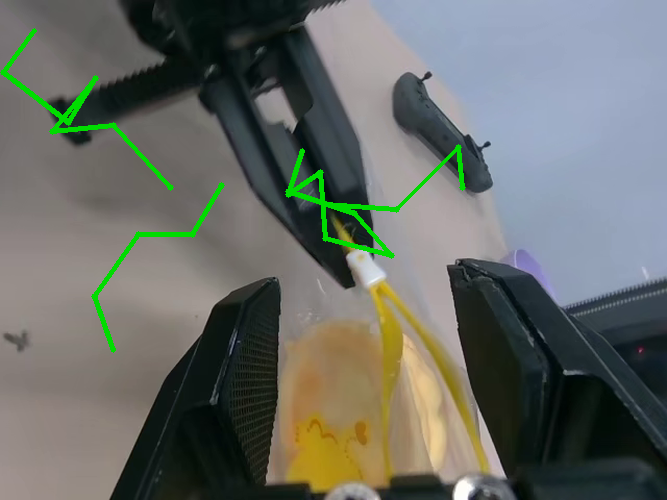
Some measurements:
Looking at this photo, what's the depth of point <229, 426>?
~63 millimeters.

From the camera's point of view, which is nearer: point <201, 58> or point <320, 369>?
Point <201, 58>.

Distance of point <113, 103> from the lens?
~134 millimeters.

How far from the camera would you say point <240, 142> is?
~121 millimeters.

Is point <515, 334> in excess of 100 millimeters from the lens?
No.

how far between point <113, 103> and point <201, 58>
~37 millimeters.

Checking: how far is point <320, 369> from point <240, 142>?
~104 millimeters.

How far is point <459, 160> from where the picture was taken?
~538 millimeters.

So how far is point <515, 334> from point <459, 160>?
~509 millimeters.

